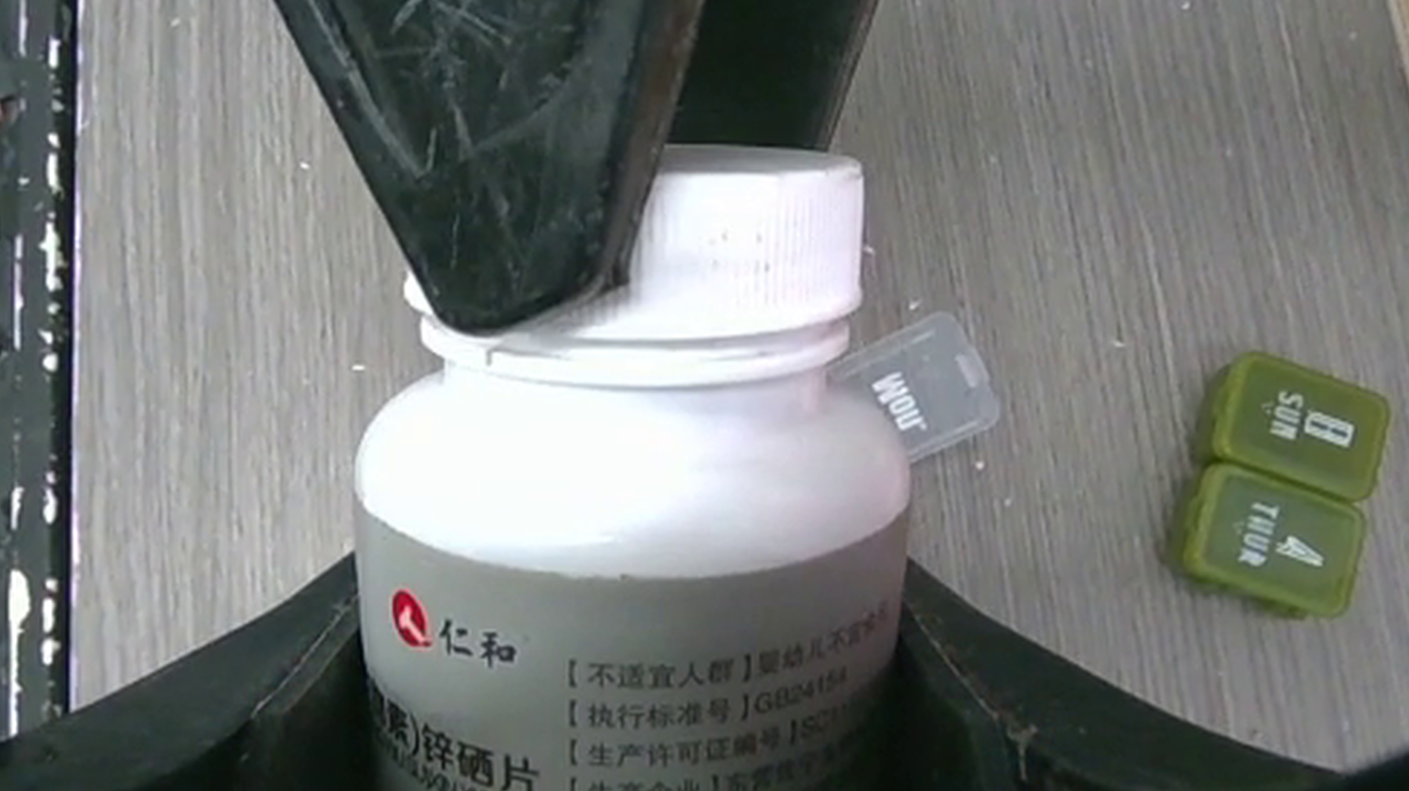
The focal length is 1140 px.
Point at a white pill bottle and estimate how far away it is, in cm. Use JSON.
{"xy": [636, 526], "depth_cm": 8.6}
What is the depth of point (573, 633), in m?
0.086
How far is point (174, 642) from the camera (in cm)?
26.9
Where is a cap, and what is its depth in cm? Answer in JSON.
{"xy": [752, 232], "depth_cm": 8.5}
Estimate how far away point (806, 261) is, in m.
0.088
